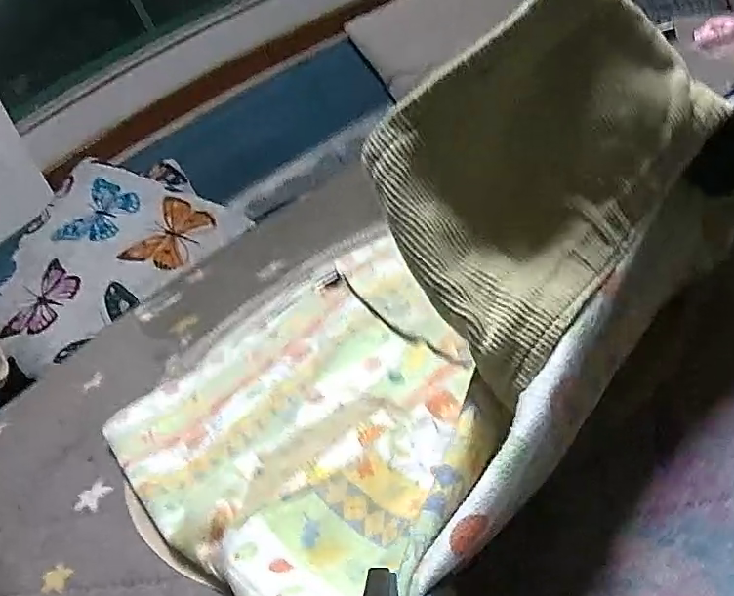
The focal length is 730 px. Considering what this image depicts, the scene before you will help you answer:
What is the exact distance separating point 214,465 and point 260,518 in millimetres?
69

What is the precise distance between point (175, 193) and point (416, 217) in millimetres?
1623

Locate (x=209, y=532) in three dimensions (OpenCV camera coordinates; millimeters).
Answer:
(-63, 91, 270)

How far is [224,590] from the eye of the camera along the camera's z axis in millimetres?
242

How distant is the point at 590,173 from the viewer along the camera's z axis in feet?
0.573

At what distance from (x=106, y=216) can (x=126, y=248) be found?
0.385 ft

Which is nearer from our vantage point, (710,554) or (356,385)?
(710,554)

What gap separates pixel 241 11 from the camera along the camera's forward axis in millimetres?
2576

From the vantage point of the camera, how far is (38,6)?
2.364 meters

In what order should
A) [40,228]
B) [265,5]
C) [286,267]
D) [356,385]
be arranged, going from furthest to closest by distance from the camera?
[265,5] > [40,228] > [286,267] > [356,385]

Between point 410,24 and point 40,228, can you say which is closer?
point 40,228

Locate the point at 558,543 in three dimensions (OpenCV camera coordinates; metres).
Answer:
(0.055, 0.070, 0.194)

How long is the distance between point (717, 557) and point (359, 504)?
0.122 metres

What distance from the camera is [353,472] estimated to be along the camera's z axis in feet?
0.852

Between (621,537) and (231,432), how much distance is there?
207mm

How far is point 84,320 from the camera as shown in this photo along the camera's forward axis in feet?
4.809

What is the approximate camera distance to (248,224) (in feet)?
5.581

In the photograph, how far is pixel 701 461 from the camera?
196mm

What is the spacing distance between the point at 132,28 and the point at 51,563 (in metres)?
2.651

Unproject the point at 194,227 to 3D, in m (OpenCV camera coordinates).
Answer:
(-0.398, -0.169, 1.644)

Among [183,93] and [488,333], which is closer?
[488,333]

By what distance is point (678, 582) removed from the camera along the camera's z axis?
16.3cm

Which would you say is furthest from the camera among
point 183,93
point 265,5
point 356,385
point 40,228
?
point 265,5
